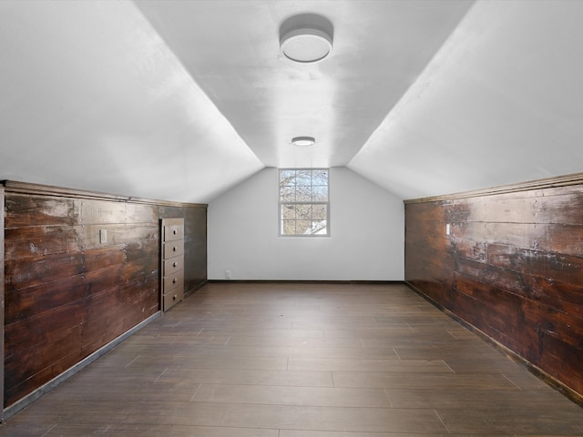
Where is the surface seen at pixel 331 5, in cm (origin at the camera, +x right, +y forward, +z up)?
(15, 125, 82)

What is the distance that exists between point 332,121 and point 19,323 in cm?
259

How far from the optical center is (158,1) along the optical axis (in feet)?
3.94

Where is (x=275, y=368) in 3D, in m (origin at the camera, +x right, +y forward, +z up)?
(-0.12, 2.50, -1.15)

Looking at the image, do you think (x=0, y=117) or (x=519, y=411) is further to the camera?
(x=519, y=411)

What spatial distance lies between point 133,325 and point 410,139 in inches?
125

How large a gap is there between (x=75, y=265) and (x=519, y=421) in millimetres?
3062

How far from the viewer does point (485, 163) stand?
8.05 ft

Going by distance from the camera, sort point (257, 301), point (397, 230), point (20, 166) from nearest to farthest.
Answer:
point (20, 166) → point (257, 301) → point (397, 230)

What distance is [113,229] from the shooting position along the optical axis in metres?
2.90

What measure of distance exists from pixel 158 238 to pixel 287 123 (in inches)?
82.1

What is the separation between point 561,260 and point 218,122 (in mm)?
2654

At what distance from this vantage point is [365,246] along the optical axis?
549 centimetres

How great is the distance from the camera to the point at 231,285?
543 centimetres

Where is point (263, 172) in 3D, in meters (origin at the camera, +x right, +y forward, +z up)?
(-0.47, 5.55, 0.78)

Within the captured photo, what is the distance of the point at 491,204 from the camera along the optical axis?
293 cm

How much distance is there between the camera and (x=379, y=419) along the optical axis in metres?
1.89

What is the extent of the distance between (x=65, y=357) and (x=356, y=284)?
163 inches

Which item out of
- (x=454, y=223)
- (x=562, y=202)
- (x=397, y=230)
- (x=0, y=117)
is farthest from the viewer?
(x=397, y=230)

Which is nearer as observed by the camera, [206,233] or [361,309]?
[361,309]

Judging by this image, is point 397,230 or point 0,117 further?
point 397,230

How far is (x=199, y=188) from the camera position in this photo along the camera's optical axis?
423 cm

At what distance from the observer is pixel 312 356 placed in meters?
2.71
